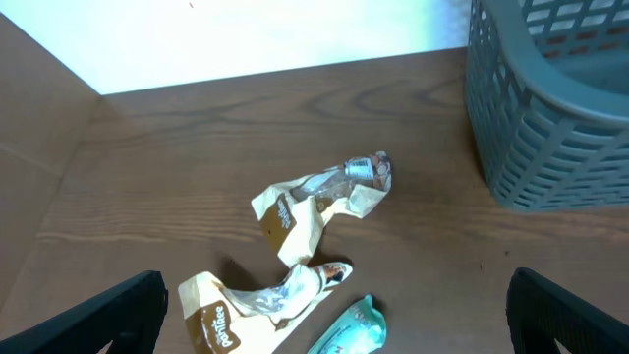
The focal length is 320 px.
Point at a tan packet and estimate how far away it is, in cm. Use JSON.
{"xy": [298, 205], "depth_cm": 43.7}
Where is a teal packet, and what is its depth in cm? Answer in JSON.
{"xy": [355, 335], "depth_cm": 35.7}
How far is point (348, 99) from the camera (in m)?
0.573
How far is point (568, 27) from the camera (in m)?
0.436
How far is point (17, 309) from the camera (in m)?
0.536
